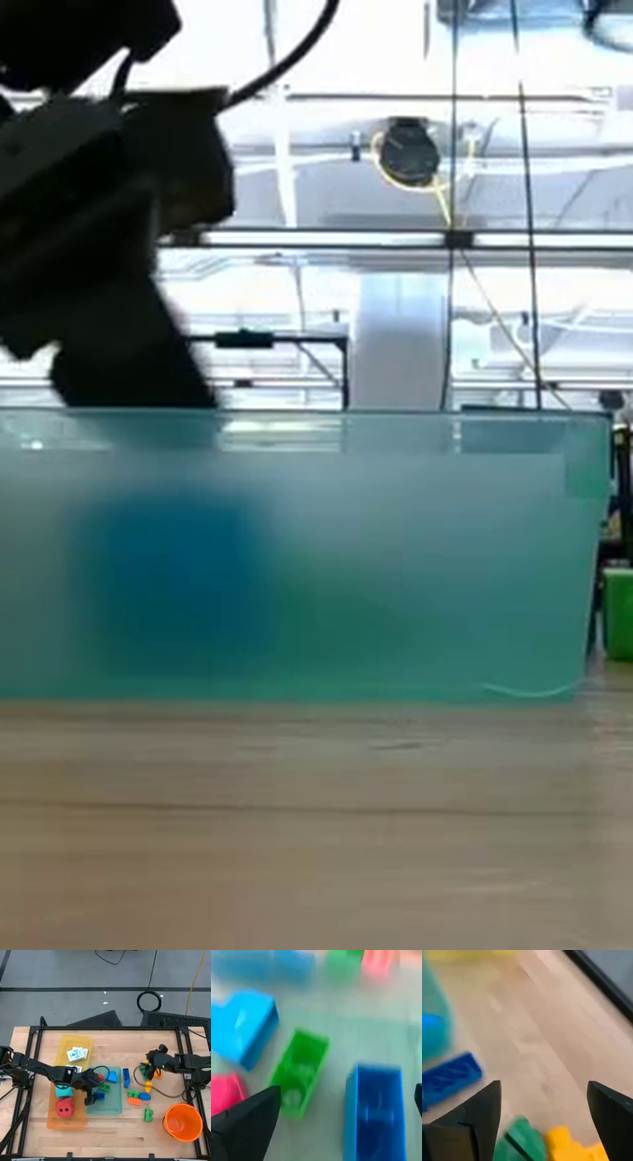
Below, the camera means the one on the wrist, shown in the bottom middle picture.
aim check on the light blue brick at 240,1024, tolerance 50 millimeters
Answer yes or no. No
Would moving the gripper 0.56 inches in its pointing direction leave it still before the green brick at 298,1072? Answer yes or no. Yes
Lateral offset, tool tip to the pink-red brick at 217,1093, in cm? 8.8 centimeters to the left
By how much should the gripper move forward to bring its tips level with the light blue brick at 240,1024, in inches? 2.3 inches
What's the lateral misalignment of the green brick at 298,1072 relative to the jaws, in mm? 33 millimeters to the left
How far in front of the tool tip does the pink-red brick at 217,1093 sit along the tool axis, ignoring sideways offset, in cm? 1.8 centimeters
